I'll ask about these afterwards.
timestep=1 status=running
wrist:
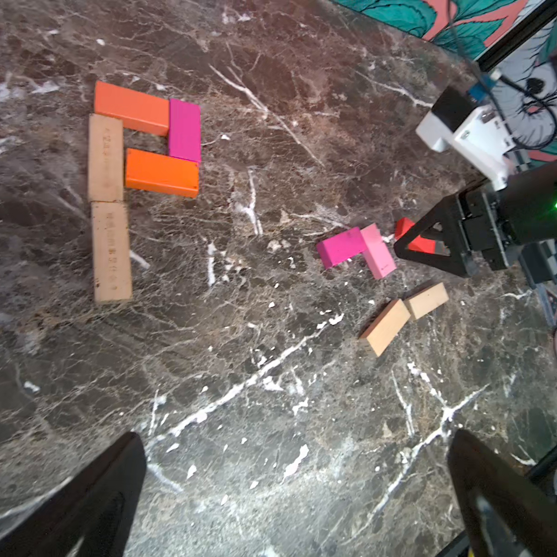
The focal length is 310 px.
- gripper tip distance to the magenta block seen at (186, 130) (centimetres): 28.9
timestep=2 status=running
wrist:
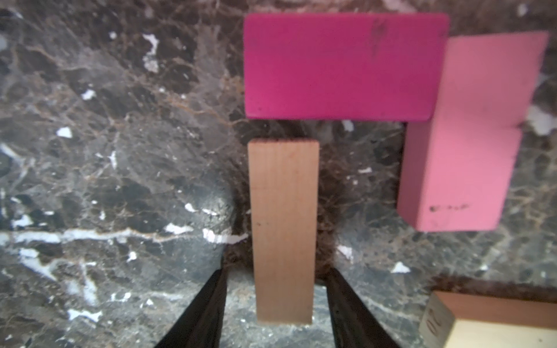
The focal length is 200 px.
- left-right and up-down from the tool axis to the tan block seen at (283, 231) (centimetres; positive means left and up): -0.4, 3.4
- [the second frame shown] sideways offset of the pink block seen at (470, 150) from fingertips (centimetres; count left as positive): -6.5
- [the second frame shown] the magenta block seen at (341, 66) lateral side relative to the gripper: right
